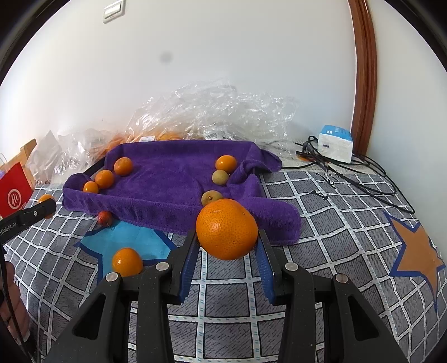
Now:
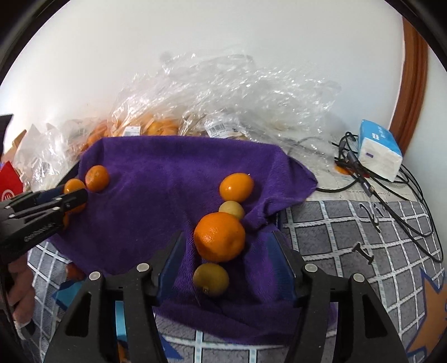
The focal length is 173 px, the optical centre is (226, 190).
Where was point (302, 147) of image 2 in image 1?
[272, 146]
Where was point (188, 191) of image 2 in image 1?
[194, 170]
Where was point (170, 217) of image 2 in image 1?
[183, 182]
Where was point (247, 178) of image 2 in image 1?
[232, 158]
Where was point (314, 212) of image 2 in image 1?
[280, 177]
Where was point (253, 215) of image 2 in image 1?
[236, 172]
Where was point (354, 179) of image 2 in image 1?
[313, 162]
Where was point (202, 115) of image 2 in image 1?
[200, 127]
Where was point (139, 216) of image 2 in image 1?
[160, 184]
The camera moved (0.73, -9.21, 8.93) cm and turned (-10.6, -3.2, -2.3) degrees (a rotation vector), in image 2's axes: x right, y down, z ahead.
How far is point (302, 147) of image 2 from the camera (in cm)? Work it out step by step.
Same point in image 1: (272, 146)
Lens distortion: too large to triangulate
Depth ≈ 25.7 cm
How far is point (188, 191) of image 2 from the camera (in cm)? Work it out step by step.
Same point in image 1: (194, 170)
Lens distortion: small
With the camera's turn undone = (194, 170) rotated by (10.6, 3.2, 2.3) degrees = (204, 136)
Disparity in y = 136 - 191 = -55 px
Pixels from centre = 136 - 190 = -54 px
Depth = (focal length * move down - pixels from centre * move ahead) / disparity = (173 * (-9.21) - (-54) * 8.93) / (-55) = (-1593.33 - (-482.22)) / (-55) = -1111.11 / (-55) = 20.2 cm
